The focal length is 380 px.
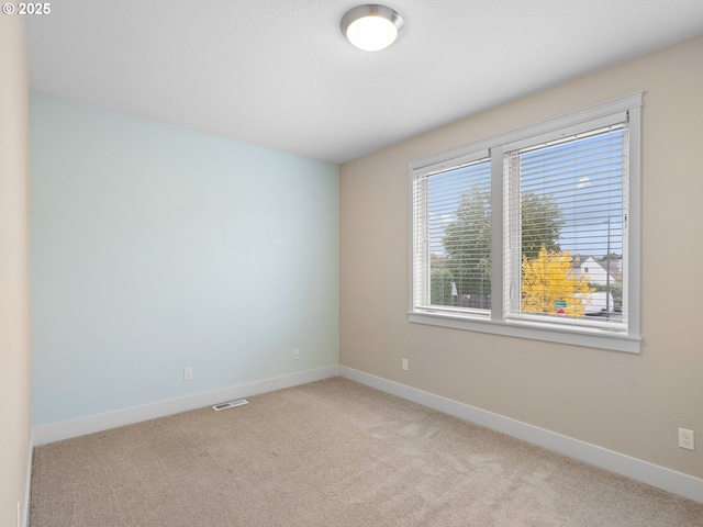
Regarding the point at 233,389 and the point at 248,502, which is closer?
the point at 248,502

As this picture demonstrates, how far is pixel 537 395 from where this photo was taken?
279 cm

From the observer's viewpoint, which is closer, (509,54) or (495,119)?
(509,54)

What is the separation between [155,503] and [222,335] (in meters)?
1.73

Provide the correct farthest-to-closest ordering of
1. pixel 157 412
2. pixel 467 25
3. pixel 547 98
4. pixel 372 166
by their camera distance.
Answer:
pixel 372 166, pixel 157 412, pixel 547 98, pixel 467 25

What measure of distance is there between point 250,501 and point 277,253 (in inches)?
98.3

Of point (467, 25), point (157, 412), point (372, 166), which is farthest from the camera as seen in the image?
point (372, 166)

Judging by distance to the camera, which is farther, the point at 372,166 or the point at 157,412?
the point at 372,166

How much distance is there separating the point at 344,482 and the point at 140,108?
318cm

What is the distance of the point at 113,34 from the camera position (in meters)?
2.10

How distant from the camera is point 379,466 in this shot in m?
2.51

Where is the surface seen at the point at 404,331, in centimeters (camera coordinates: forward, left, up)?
(385, -55, -69)

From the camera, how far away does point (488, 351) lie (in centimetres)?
312

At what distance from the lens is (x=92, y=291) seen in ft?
9.85

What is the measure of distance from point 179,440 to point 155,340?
908 millimetres

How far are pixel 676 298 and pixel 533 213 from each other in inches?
40.9

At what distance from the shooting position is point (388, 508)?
207cm

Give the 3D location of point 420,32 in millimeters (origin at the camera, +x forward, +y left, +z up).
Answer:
(2090, -382, 1288)

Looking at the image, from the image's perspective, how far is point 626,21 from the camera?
1.98 meters

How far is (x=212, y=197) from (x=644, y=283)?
11.5ft

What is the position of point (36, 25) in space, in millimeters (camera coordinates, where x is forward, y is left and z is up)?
(2010, 1686, 1274)

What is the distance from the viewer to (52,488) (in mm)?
2256

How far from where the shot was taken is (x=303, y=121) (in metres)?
3.32
